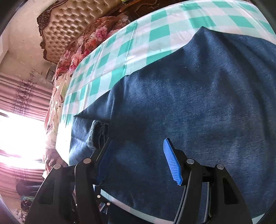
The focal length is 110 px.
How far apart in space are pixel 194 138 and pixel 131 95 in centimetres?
12.8

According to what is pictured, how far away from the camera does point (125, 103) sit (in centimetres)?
20.0

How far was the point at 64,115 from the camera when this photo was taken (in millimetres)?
499

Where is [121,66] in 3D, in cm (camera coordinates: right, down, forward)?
(-4.6, -12.4, 25.5)

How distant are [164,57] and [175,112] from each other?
0.094m

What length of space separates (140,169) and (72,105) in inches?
17.50

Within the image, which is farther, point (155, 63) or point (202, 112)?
point (155, 63)

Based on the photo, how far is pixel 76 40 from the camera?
1.100 m

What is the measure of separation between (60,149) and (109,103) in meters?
0.503

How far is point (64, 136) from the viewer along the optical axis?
1.408 feet

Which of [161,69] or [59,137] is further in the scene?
[59,137]

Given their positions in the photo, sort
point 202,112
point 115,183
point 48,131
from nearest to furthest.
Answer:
1. point 202,112
2. point 115,183
3. point 48,131

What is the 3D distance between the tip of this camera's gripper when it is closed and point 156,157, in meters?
0.035

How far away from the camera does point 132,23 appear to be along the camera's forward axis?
0.993ft

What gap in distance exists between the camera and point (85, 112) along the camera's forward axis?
0.297 m

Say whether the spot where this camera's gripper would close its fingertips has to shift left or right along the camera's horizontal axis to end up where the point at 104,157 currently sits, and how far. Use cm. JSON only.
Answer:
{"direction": "left", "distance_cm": 3.0}

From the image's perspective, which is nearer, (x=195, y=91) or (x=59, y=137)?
(x=195, y=91)

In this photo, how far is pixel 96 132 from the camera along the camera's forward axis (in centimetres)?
20.4

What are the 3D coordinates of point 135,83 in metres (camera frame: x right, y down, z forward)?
(-0.006, -0.052, 0.175)

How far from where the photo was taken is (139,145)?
16.0cm

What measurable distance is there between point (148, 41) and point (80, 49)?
86.5cm

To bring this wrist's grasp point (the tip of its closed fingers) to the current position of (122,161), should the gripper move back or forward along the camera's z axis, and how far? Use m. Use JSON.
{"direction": "forward", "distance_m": 0.045}

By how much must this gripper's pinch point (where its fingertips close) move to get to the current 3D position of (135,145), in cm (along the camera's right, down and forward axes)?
(-0.7, 1.4, 3.6)

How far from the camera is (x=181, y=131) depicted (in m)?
0.126

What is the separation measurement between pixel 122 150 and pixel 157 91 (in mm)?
115

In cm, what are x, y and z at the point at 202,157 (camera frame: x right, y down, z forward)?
(7.5, 5.1, 10.2)

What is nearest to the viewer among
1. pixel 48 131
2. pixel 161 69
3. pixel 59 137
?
pixel 161 69
